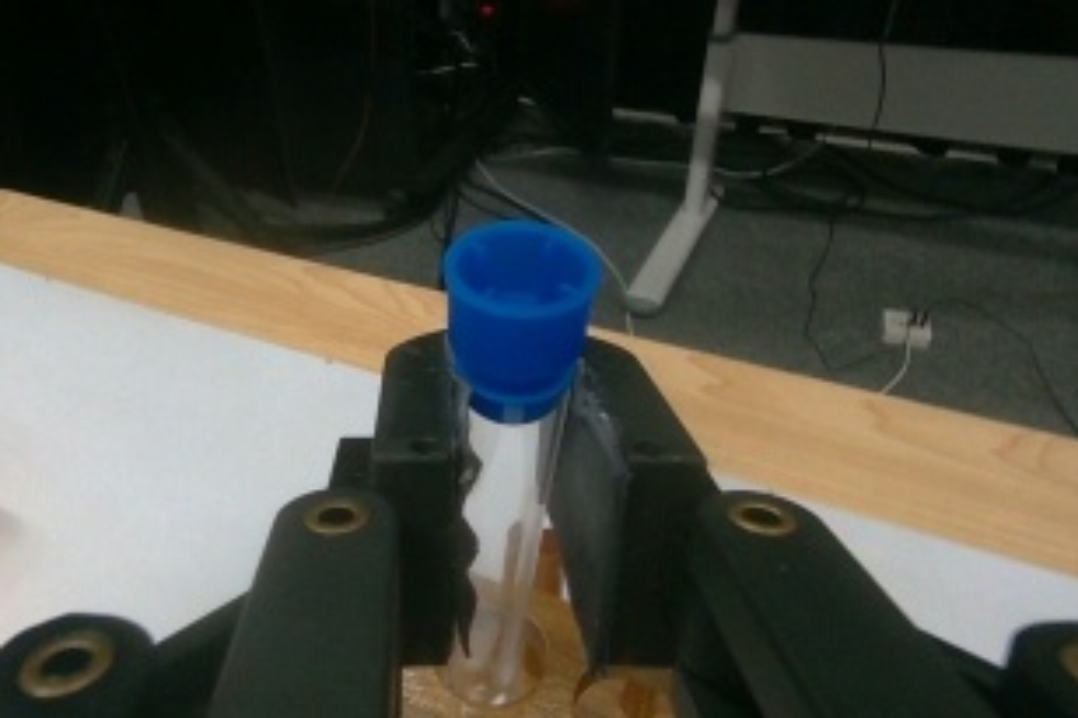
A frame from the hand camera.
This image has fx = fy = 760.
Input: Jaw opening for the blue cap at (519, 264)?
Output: 13mm
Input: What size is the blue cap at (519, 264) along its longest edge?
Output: 20mm
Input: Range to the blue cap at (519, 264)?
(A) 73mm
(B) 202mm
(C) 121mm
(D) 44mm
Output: A
